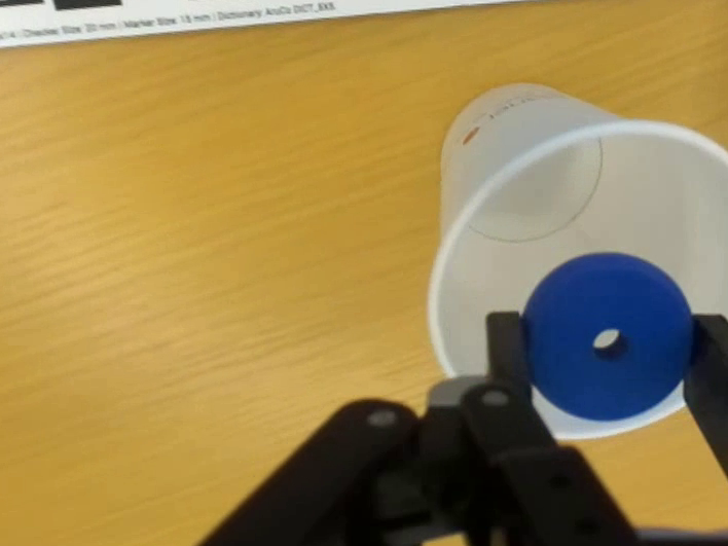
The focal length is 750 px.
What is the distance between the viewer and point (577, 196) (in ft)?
0.926

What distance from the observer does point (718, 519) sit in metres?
0.365

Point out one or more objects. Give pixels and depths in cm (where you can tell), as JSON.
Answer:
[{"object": "round blue block", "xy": [608, 291], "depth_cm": 15.6}, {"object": "white cup", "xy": [484, 142]}]

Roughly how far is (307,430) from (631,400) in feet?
0.637

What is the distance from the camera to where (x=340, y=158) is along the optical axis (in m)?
0.279

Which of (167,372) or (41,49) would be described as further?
(167,372)

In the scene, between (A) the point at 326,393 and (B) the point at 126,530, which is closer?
(A) the point at 326,393

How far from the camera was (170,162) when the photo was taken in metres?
0.279

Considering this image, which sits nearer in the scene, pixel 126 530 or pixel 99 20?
pixel 99 20

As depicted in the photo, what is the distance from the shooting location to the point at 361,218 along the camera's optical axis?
0.949 ft

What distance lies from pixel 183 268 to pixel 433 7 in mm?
134

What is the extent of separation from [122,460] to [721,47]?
29.2 cm

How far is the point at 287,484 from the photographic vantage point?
10.5 centimetres

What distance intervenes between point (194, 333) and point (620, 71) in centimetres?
19.2

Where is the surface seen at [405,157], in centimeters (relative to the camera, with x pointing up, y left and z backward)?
(4.3, -1.6, -27.8)

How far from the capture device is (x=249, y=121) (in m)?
0.272

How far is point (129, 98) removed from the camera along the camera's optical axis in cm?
26.9

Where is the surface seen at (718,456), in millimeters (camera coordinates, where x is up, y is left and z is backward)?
(-36, -69, -141)
